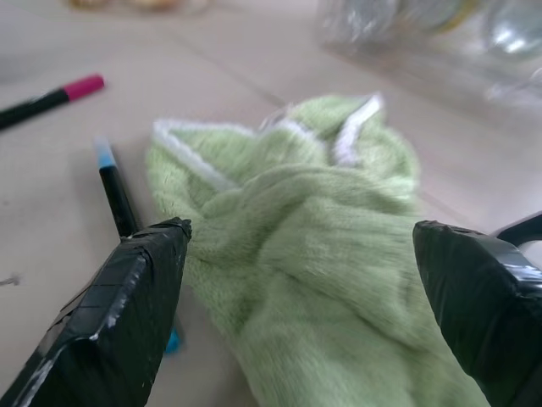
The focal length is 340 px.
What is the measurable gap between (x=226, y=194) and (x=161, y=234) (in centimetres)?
6.0

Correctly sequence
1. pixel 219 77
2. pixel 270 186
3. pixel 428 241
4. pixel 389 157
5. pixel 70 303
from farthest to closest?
pixel 219 77
pixel 389 157
pixel 270 186
pixel 428 241
pixel 70 303

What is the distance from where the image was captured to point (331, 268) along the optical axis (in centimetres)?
11.2

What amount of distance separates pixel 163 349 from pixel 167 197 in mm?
95

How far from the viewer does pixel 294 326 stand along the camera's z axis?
105mm

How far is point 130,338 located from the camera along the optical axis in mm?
62

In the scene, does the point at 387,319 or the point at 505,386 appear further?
the point at 387,319

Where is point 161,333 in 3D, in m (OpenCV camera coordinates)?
(-0.024, 0.030, 0.075)

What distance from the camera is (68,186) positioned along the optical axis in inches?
6.95

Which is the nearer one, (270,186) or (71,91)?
(270,186)

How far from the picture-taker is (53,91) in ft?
0.74

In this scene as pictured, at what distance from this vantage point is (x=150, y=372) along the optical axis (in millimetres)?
69

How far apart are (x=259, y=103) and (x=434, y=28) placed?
0.597ft

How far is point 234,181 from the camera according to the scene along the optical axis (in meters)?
0.17

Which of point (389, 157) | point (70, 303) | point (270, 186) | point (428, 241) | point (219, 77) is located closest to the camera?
point (70, 303)

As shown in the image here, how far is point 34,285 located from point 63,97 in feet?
0.48

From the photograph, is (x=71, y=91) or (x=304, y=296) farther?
(x=71, y=91)

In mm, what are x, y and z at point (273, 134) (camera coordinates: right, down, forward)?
(3, -36, 177)

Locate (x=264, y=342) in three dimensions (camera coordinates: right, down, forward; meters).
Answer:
(-0.001, 0.043, 0.104)

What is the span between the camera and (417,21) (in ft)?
0.97

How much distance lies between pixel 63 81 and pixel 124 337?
0.855ft

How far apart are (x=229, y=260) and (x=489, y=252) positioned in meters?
0.09

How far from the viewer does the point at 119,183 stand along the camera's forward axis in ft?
0.56
